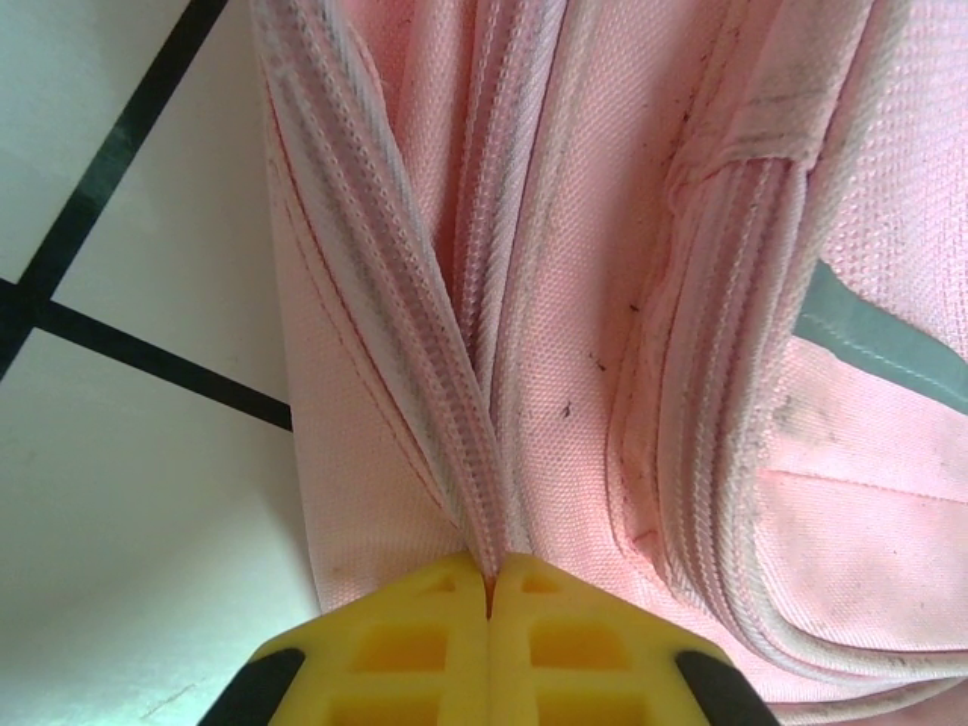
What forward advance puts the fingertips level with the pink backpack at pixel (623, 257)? 4.0 centimeters.
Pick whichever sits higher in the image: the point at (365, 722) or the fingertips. The fingertips.
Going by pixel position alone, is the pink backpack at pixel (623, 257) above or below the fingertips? Above.
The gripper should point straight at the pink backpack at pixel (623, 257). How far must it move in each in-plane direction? 2.5 centimeters to the right; 4.1 centimeters up.
